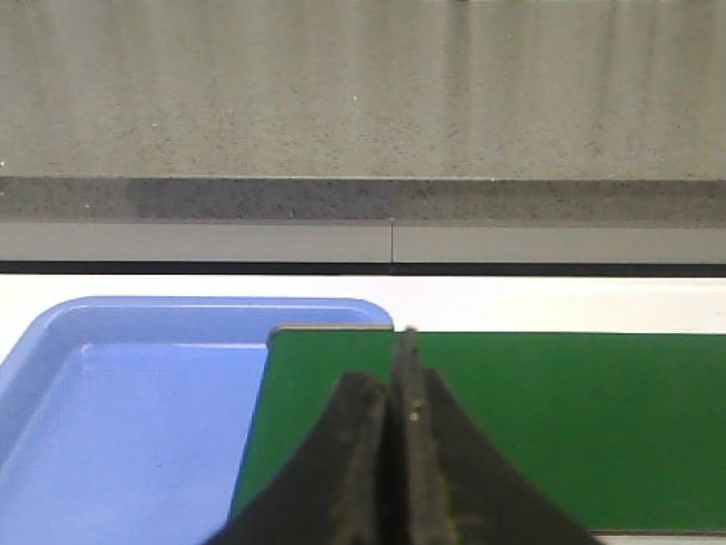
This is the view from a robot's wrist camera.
Tell me how far into the scene point (x=413, y=535) sits, measured from the camera. A rough figure will do. Say it as you would aloud.
Eight centimetres.
Tell me how far into the scene the blue tray at pixel (x=80, y=467) sits, measured from the camera. A rough figure will do. Say it as you would aloud.
Forty-seven centimetres.
Tell me how far into the scene point (x=461, y=212) sits, measured from the camera. A rough figure will do. Say it as you would aloud.
Sixty-one centimetres.
Tell me how far into the scene point (x=547, y=453) sits, measured from the camera. A rough figure will do. Say it as you would aloud.
Thirty-eight centimetres.
Tell me how far into the scene point (x=665, y=3) sits, measured from the camera. A rough figure will do. Say it as you would aloud.
One hundred five centimetres.
Tell me how far into the scene point (x=141, y=441) sits, measured from the camera. A rough figure will do. Say it as you would aloud.
Forty-nine centimetres.
